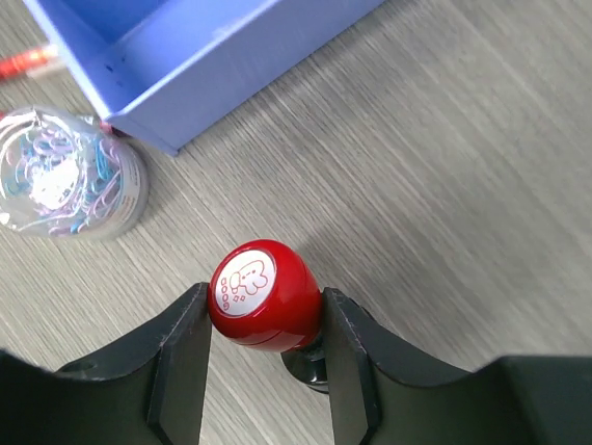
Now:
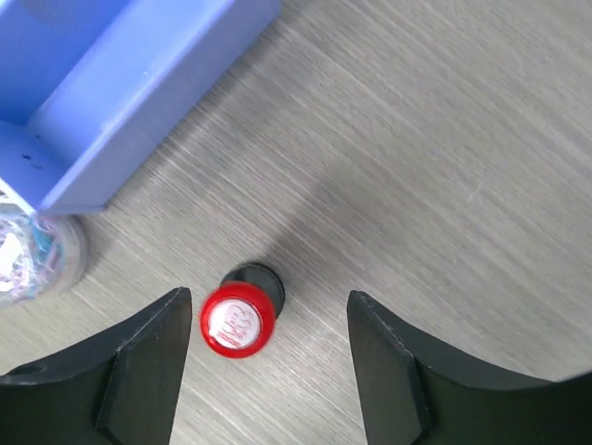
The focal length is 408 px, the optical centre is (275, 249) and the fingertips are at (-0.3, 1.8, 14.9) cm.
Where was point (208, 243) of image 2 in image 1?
[286, 217]
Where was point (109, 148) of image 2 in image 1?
[198, 70]
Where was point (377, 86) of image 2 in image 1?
[528, 73]
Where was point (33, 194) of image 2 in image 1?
[113, 99]
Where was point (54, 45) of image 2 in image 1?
out of view
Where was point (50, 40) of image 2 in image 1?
out of view
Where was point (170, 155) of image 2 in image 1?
[266, 108]
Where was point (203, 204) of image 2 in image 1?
[291, 170]
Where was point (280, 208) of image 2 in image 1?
[382, 193]
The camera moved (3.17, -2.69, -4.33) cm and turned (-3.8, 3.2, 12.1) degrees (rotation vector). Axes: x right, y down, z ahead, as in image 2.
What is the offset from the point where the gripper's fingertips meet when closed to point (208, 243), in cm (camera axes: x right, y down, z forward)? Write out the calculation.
In image 1: (286, 217)
Lens distortion: small
Without the rotation = (286, 217) rotated by (3.8, -3.2, -12.1) degrees = (253, 191)
Shift in y = 191 - 243 = -52 px
Pixels from centre = 191 - 249 = -58 px
Depth = (focal length · move down - pixels from centre · move ahead) / shift = (408 · (-2.69) - (-58) · (-4.33)) / (-52) = (-1097.52 - 251.14) / (-52) = -1348.66 / (-52) = 25.9 cm
Right of the camera = (x - centre x) · depth / focal length = (208 - 275) · 25.9 / 408 = -4.3 cm
Down from the camera = (y - centre y) · depth / focal length = (243 - 249) · 25.9 / 408 = -0.4 cm
Offset = (right, down, depth) - fingertips = (-4.3, -0.4, 25.9) - (-0.3, 1.8, 14.9) = (-4.0, -2.2, 11.0) cm
Between the fingers? no
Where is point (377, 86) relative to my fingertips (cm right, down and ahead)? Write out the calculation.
In image 1: (528, 73)
Lens distortion: small
Without the rotation = (528, 73) rotated by (3.8, -3.2, -12.1) degrees = (461, -2)
Shift in y = -2 - 86 = -88 px
Pixels from centre = -2 - 249 = -251 px
Depth = (focal length · move down - pixels from centre · move ahead) / shift = (408 · (-2.69) - (-251) · (-4.33)) / (-88) = (-1097.52 - 1086.83) / (-88) = -2184.35 / (-88) = 24.8 cm
Right of the camera = (x - centre x) · depth / focal length = (377 - 275) · 24.8 / 408 = 6.2 cm
Down from the camera = (y - centre y) · depth / focal length = (86 - 249) · 24.8 / 408 = -9.9 cm
Offset = (right, down, depth) - fingertips = (6.2, -9.9, 24.8) - (-0.3, 1.8, 14.9) = (6.5, -11.7, 9.9) cm
Between the fingers? no
